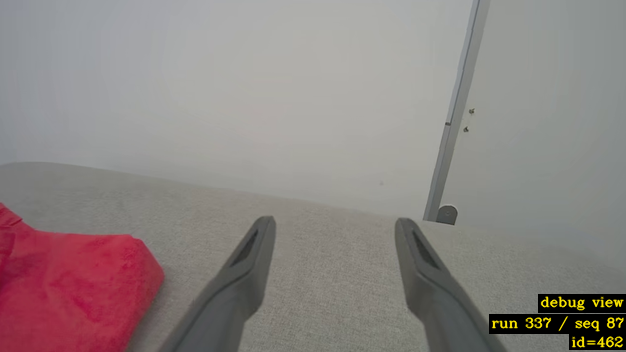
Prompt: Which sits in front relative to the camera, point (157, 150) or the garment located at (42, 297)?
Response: The garment located at (42, 297).

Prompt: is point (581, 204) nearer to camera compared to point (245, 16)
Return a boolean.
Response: False

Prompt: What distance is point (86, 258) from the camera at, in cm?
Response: Approximately 25.7 centimeters.

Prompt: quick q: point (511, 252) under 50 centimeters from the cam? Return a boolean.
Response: True

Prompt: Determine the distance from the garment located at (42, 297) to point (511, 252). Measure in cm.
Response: Approximately 47.4 centimeters.

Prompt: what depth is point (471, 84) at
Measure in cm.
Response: Approximately 52.6 centimeters.

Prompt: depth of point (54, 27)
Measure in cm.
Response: Approximately 56.1 centimeters.

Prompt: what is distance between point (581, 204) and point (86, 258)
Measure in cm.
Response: Approximately 81.2 centimeters.

